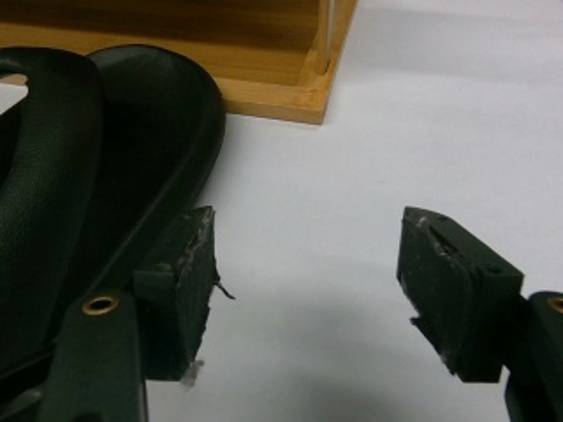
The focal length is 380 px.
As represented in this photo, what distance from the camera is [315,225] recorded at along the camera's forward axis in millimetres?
171

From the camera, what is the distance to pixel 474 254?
74mm

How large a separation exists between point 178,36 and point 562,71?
255 mm

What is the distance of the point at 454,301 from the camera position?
74 mm

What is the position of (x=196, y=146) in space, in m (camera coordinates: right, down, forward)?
(-0.038, -0.029, 0.171)

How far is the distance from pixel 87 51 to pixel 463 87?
249 millimetres

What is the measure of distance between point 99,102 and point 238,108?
0.088 meters

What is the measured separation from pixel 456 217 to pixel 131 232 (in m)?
0.137

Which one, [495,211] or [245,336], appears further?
[495,211]

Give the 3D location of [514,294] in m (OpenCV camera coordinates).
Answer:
(0.041, 0.015, 0.068)

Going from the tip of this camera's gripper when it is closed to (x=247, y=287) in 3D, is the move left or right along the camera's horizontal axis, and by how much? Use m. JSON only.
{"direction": "left", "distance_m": 0.020}

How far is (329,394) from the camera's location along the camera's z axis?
127mm

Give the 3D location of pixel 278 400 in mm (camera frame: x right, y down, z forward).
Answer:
(-1, 63, 127)

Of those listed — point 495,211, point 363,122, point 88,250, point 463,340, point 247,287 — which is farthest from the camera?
point 363,122

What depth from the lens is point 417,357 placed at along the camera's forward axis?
13.4 cm

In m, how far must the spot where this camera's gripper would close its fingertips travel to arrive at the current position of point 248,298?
0.050

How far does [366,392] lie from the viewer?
12.7 cm

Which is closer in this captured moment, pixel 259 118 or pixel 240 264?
pixel 240 264

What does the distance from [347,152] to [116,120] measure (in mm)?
117

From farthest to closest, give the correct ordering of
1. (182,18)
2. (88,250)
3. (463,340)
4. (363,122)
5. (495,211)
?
1. (182,18)
2. (363,122)
3. (495,211)
4. (88,250)
5. (463,340)

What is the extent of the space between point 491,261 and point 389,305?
0.265 ft

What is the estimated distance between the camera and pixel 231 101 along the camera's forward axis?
21.6 cm

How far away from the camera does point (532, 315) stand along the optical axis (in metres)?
0.063

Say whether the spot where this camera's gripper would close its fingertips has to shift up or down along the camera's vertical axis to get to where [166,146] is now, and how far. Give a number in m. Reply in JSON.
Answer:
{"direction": "up", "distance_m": 0.035}

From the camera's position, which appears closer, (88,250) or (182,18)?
(88,250)

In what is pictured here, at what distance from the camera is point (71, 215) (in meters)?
0.117

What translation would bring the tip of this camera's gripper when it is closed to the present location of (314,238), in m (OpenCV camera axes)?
(0.007, 0.005, 0.054)
